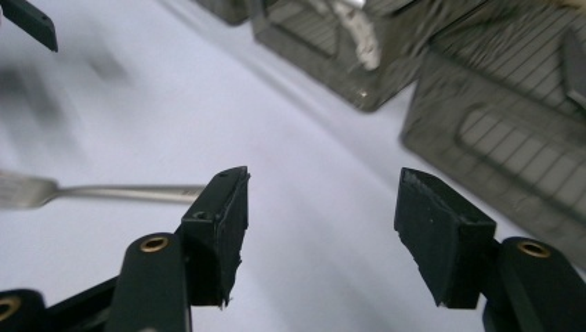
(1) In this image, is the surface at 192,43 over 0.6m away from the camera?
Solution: No
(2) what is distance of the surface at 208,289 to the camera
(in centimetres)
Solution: That's 7.2cm.
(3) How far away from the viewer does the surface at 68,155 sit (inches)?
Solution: I'd estimate 8.9in.
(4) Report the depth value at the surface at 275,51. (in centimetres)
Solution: Roughly 27.3cm from the viewpoint.
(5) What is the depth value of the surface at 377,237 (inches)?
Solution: Looks like 6.7in.
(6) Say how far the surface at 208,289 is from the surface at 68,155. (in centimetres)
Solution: Around 21.8cm.
